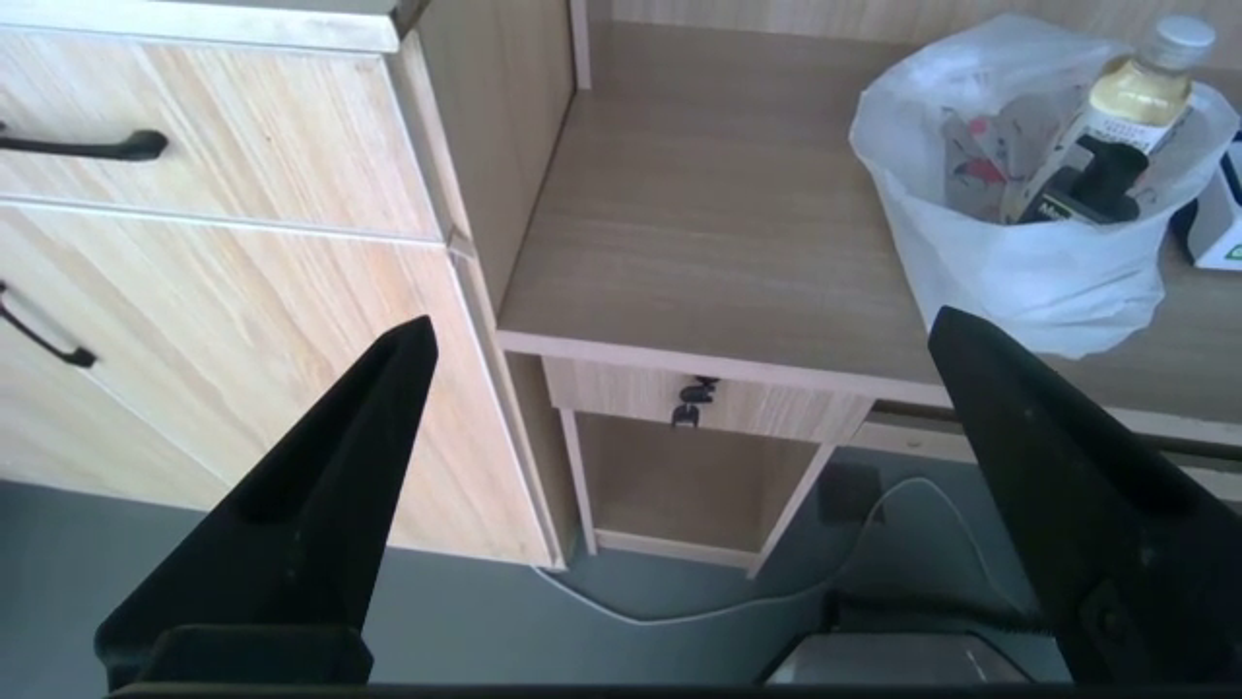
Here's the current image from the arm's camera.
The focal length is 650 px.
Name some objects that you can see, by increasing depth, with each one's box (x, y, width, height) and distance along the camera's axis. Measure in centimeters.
- white plastic bag: [850, 16, 388, 343], 44.5 cm
- black bottle: [1019, 136, 130, 89], 44.7 cm
- clear plastic bottle: [1005, 16, 210, 207], 46.3 cm
- light wooden cabinet: [0, 206, 543, 353], 56.6 cm
- light wooden cabinet: [0, 324, 227, 185], 83.7 cm

